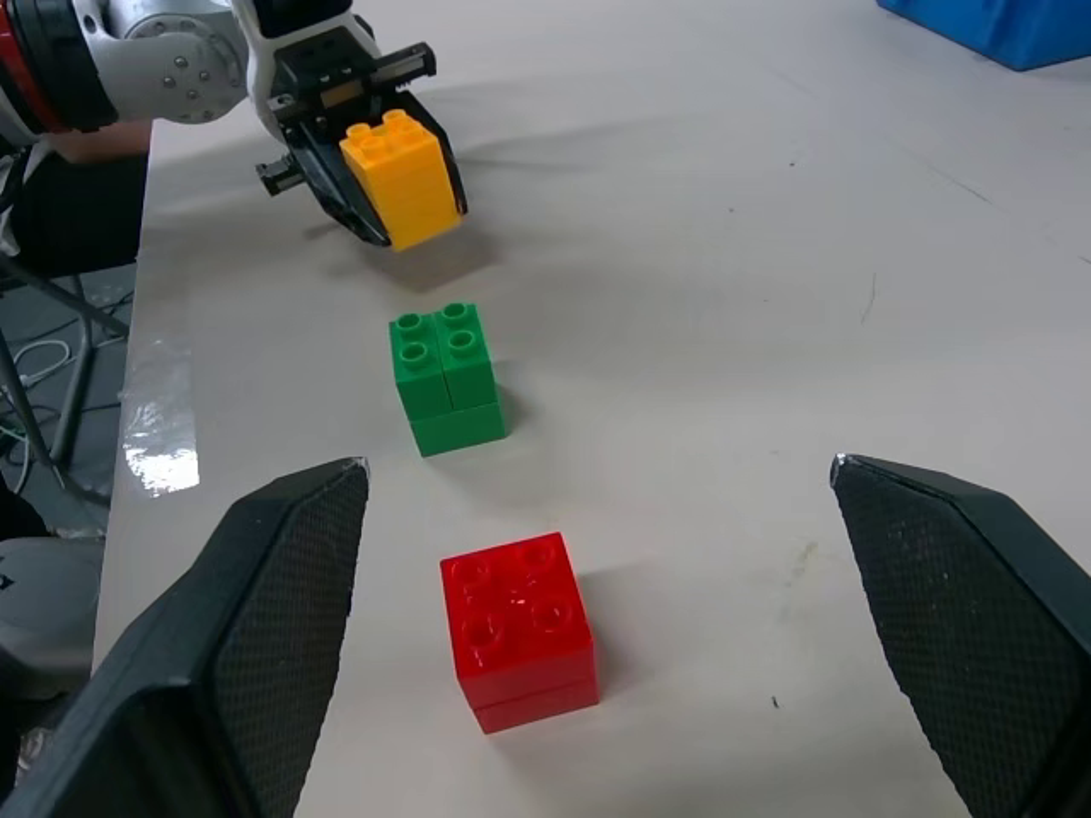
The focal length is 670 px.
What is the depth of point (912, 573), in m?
0.081
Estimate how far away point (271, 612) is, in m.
0.067
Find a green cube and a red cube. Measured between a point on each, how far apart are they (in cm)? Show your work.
Green cube: at (415, 345), depth: about 21.0 cm
Red cube: at (520, 631), depth: about 14.5 cm
Offset across the image: about 7.7 cm
Depth offset = 21.0 - 14.5 = 6.5 cm
Straight-line distance = sqrt(offset across the image^2 + depth offset^2) = sqrt(7.7^2 + 6.5^2) = 10.1 cm
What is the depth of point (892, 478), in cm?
8.7
